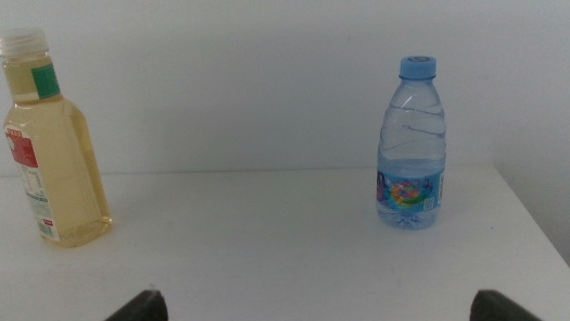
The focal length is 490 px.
Q: How long is the juice bottle at its longest point? Round it.
A: approximately 8 inches
